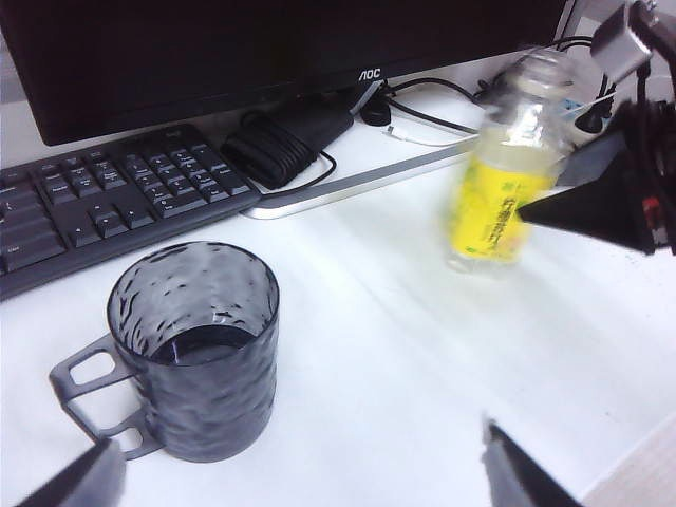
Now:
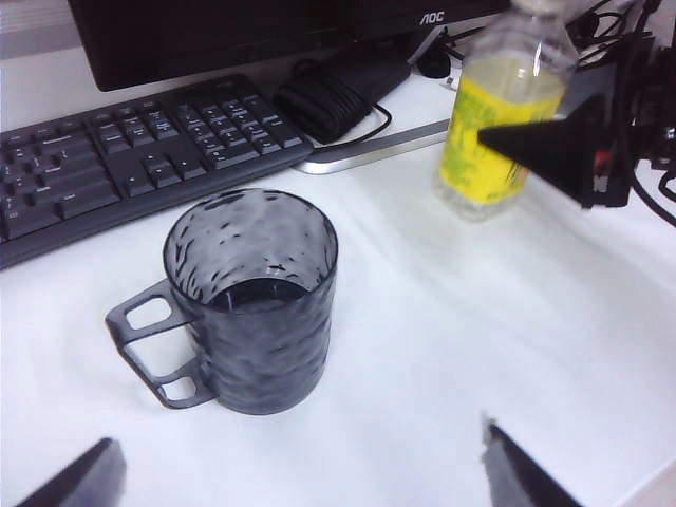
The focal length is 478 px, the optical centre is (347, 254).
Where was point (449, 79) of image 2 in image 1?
[389, 127]
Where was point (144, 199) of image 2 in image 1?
[90, 249]
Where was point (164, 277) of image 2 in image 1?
[107, 331]
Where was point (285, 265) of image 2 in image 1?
[232, 312]
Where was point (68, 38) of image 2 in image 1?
[9, 92]
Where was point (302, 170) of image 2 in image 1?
[250, 216]
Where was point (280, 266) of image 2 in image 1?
[226, 313]
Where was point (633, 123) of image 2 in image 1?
moved
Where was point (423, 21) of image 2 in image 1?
[361, 77]
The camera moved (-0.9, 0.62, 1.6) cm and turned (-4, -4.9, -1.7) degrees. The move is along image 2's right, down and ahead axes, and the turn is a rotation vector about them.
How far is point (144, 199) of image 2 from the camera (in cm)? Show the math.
Match in image 1: (90, 249)
Lens distortion: small
Corrected for the turn = (90, 249) rotated by (4, 4.9, 1.7) degrees = (140, 210)
Parallax in y = 210 − 199 = 11 px
Pixels from centre = 210 − 254 = -44 px
Depth = (focal length × move down − pixels from centre × move ahead) / parallax = (478 × 0.62 − (-44) × 1.6) / 11 = (296.36 − (-70.4)) / 11 = 366.76 / 11 = 33.3 cm
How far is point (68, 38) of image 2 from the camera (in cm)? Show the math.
Match in image 1: (9, 92)
Lens distortion: small
Corrected for the turn = (9, 92) rotated by (4, 4.9, 1.7) degrees = (64, 55)
Parallax in y = 55 − 38 = 17 px
Pixels from centre = 55 − 254 = -199 px
Depth = (focal length × move down − pixels from centre × move ahead) / parallax = (478 × 0.62 − (-199) × 1.6) / 17 = (296.36 − (-318.4)) / 17 = 614.76 / 17 = 36.2 cm
